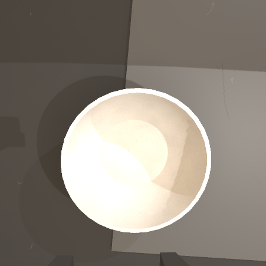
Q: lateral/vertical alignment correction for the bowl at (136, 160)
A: 1.7 cm to the right; 0.4 cm up
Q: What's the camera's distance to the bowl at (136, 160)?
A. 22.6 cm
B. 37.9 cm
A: A
